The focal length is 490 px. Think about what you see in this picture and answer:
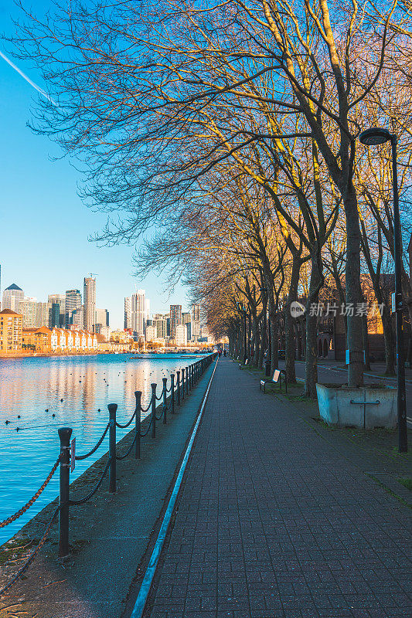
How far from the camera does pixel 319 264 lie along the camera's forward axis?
657 inches

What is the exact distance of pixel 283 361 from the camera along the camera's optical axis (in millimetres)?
68188

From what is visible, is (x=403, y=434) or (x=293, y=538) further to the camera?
(x=403, y=434)

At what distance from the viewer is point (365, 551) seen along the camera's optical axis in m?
4.70

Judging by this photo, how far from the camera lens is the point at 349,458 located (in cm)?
868

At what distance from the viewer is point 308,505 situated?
6113 mm

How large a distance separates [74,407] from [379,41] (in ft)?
68.3

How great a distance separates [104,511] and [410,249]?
1179 inches

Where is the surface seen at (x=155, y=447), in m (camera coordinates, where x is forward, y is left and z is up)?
(10.53, 1.09, -3.00)

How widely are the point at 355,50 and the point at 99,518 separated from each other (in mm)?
14281

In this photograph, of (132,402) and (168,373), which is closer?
(132,402)

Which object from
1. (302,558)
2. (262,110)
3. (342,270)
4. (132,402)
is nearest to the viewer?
(302,558)

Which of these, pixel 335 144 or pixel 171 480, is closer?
pixel 171 480

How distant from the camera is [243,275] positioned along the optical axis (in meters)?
39.8

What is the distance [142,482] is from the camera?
7.60 metres

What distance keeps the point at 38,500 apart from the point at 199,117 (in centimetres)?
1217

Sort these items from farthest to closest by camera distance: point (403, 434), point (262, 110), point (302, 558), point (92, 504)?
1. point (262, 110)
2. point (403, 434)
3. point (92, 504)
4. point (302, 558)

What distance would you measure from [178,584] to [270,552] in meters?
1.06

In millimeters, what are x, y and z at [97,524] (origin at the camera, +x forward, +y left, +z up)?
(5777, 1284, -2564)

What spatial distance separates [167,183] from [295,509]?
8.77m

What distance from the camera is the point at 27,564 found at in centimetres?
423

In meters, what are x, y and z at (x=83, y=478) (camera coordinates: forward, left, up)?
(8.20, 2.07, -2.86)

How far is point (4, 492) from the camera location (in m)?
9.99
